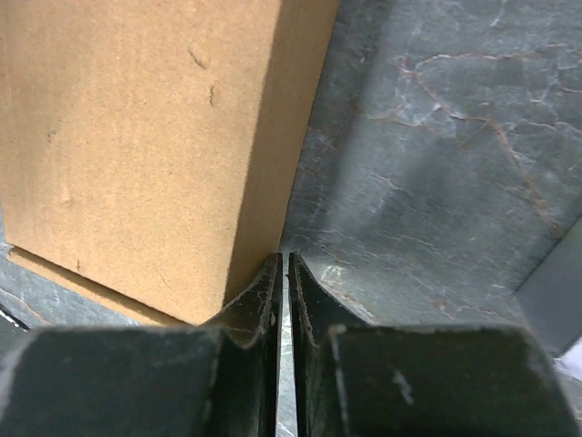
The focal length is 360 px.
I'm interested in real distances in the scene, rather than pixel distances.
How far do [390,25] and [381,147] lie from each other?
0.132 feet

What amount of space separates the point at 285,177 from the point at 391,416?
10.1 cm

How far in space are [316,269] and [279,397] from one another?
8.3cm

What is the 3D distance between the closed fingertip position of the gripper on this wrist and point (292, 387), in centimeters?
8.0

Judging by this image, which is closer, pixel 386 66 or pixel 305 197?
pixel 386 66

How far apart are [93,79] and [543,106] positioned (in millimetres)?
136

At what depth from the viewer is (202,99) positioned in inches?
3.63

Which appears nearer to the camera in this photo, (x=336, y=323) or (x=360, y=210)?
(x=336, y=323)

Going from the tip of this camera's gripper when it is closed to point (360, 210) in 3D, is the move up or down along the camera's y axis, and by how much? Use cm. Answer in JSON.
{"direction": "up", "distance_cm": 2.1}

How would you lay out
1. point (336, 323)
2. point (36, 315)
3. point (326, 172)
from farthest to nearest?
point (36, 315) > point (326, 172) > point (336, 323)

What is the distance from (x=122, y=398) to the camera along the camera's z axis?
30 millimetres

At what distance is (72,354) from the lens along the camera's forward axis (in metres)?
0.03

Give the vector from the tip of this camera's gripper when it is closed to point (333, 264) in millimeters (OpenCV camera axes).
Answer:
(21, 1, 4)

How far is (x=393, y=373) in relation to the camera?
3.2 centimetres

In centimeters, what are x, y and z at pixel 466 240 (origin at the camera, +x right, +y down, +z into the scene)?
(6.7, 0.8, 13.3)

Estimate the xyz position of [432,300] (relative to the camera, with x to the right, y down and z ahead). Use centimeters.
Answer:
(5.9, 3.4, 14.6)

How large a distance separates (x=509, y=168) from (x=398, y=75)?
0.163ft

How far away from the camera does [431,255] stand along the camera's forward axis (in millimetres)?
139

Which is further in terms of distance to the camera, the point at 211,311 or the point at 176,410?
the point at 211,311

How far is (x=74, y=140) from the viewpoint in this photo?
0.10 m

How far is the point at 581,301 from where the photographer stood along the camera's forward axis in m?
0.11

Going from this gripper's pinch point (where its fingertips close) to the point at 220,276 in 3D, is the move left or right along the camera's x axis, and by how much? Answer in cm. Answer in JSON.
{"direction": "left", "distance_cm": 1.8}

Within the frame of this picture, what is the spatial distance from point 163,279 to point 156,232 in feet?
0.05

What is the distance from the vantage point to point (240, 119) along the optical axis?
0.298ft

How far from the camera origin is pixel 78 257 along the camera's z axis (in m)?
0.12

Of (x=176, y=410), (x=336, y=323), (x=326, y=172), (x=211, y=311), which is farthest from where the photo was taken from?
(x=326, y=172)

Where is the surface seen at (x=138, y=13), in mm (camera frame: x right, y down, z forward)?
(-41, -56, 95)
